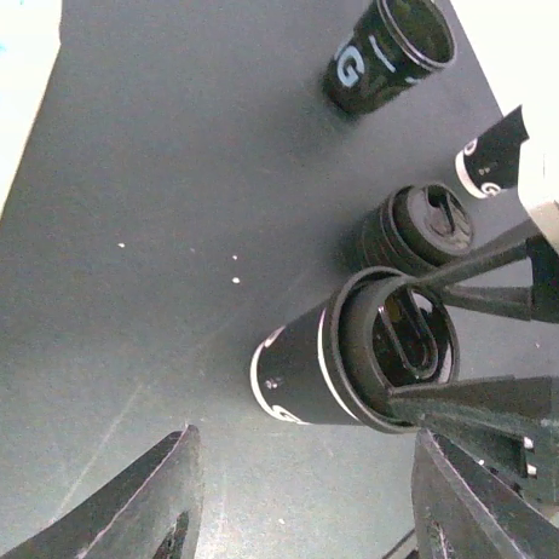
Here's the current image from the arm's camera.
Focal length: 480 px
> my fingertips and the black lid at column 403, row 346: how far apart?
The separation between the fingertips and the black lid at column 403, row 346 measures 15.7 centimeters.
> How far is the takeout coffee cup at column 293, row 378 from where the picture was taken?
The takeout coffee cup at column 293, row 378 is at a depth of 26.4 centimeters.
> What side-to-side motion aligns the claw with the takeout coffee cup at column 293, row 378?
The arm's lateral step to align the jaws with the takeout coffee cup at column 293, row 378 is 1.0 centimeters to the left.
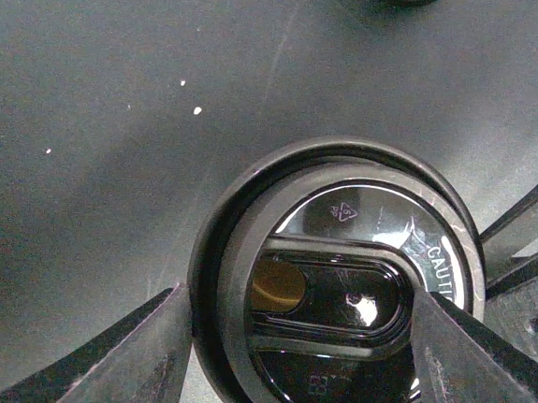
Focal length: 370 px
> my fingertips and the black lid at column 346, row 274: how far apart?
The separation between the fingertips and the black lid at column 346, row 274 measures 1.5 centimeters.
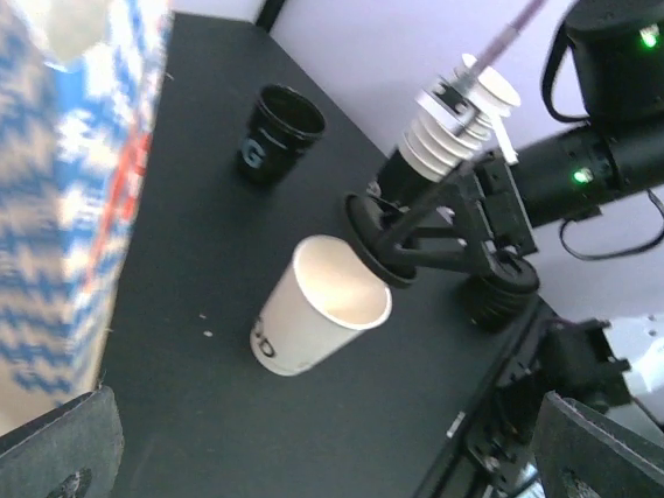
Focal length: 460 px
> my fingertips and the round black lid at column 374, row 245: how far apart?
The separation between the fingertips and the round black lid at column 374, row 245 measures 23.8 centimeters.
